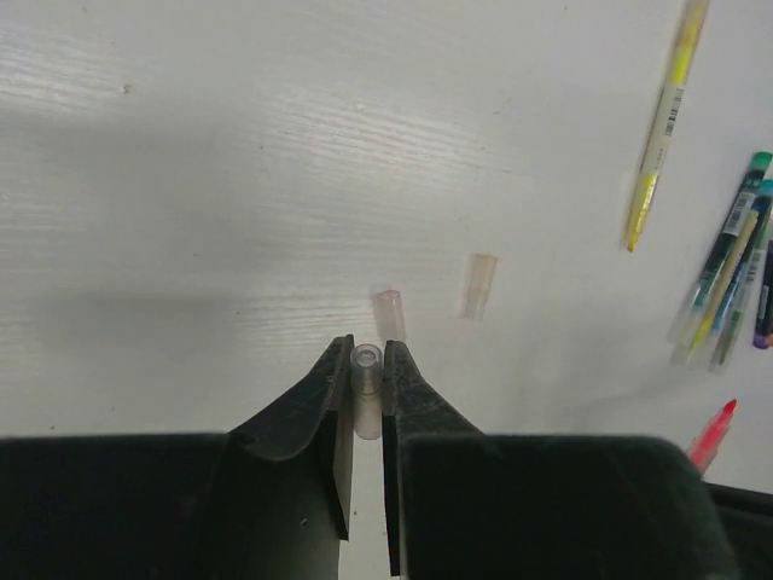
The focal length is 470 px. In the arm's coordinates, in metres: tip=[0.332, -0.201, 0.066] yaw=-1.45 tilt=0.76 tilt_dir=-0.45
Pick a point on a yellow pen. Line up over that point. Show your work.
Yellow pen: at (664, 115)
Spot straight below the gripper: (315, 304)
Gap right in the image ≈ 0.199 m
Gap up in the image ≈ 0.082 m
Image right, in the arm's axes = (cos(yaw), sin(yaw)) = (cos(-1.45), sin(-1.45)) = (0.121, -0.993)
Image up, in the arm's axes = (-sin(yaw), cos(yaw)) = (0.993, 0.121)
Move = gap right * image right + gap up * image up = 0.199 * (0.121, -0.993) + 0.082 * (0.993, 0.121) = (0.106, -0.188) m
Target = tip + move = (0.332, -0.201) + (0.106, -0.188) = (0.438, -0.389) m
Distance to move = sqrt(0.106^2 + (-0.188)^2) = 0.216 m
Lined up before the move (within 0.02 m)? 0.216 >= 0.02, so no
